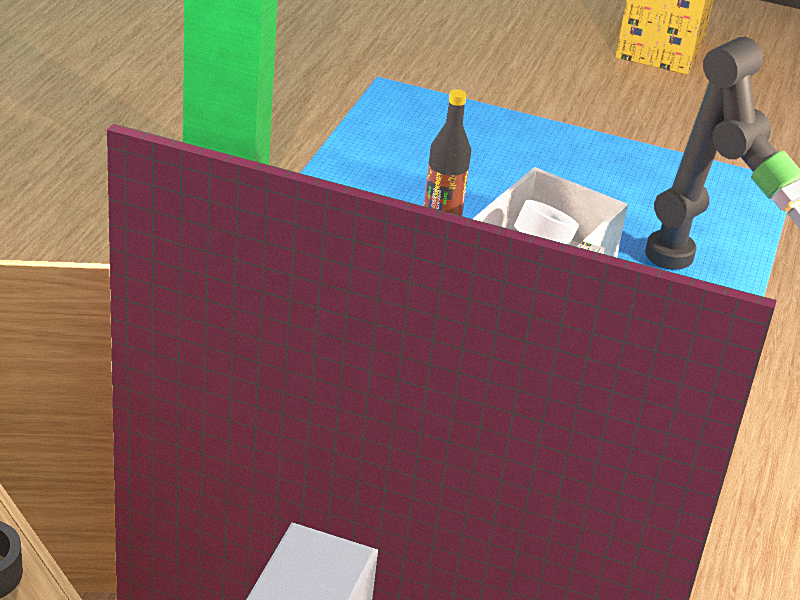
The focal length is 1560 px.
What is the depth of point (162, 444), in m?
2.529
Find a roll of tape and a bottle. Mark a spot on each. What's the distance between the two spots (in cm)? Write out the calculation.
Roll of tape: pixel (546, 222), depth ≈ 278.4 cm
Bottle: pixel (449, 161), depth ≈ 285.1 cm
Offset across the image ≈ 20.6 cm
Depth offset = 285.1 - 278.4 = 6.7 cm
Distance = sqrt(offset across the image^2 + depth offset^2) = sqrt(20.6^2 + 6.7^2) = 21.7 cm
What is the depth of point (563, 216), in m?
2.862
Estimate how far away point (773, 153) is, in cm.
273.5
